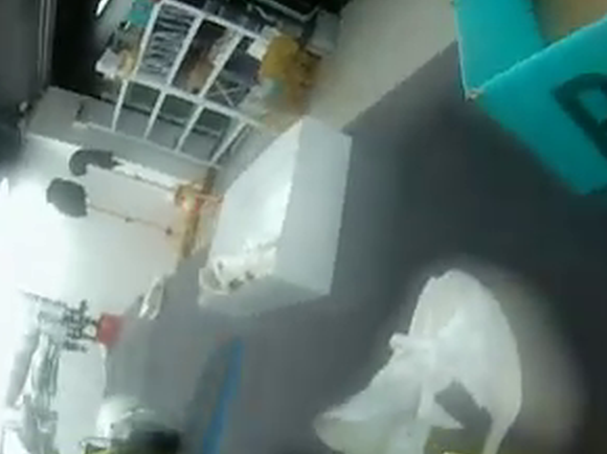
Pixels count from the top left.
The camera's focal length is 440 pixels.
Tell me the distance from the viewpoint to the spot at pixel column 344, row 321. 602 mm
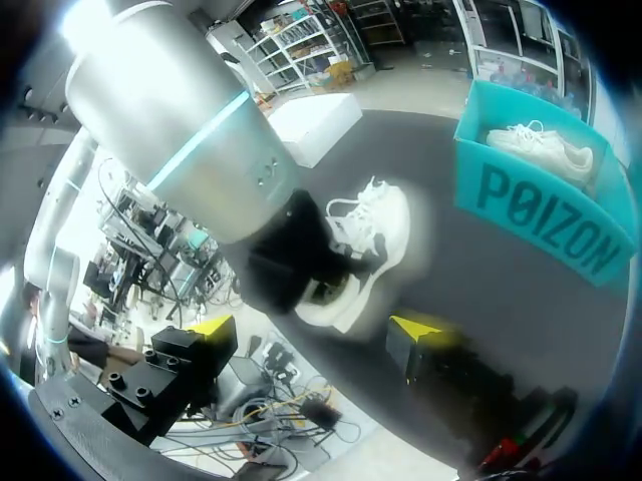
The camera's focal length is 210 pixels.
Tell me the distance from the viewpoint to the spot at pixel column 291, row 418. 791 mm
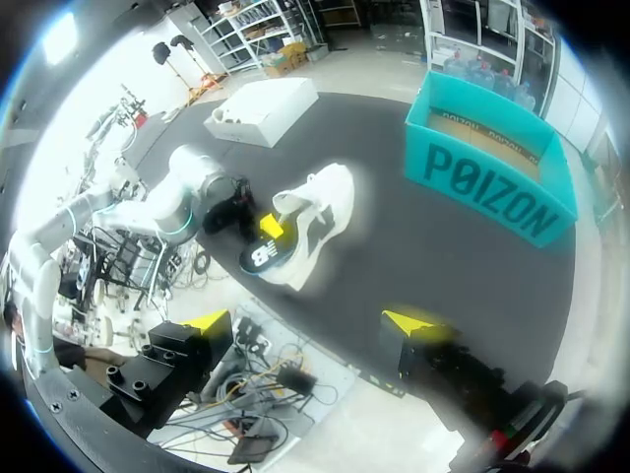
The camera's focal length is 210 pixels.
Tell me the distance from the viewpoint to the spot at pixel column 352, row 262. 398 mm
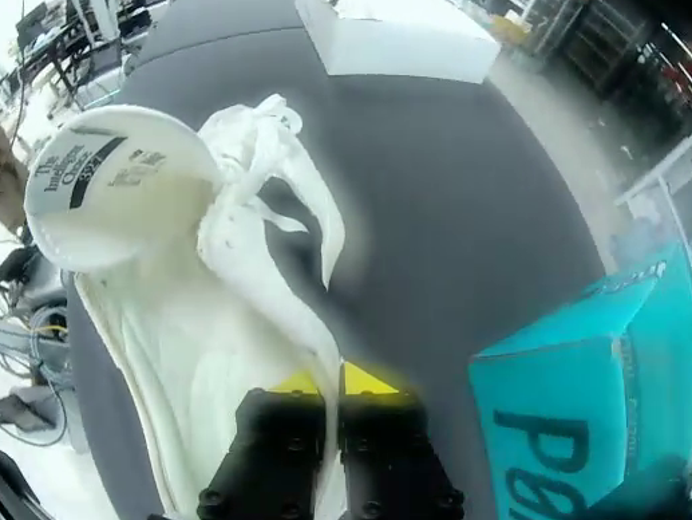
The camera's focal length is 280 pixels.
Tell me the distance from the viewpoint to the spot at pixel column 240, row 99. 315 mm
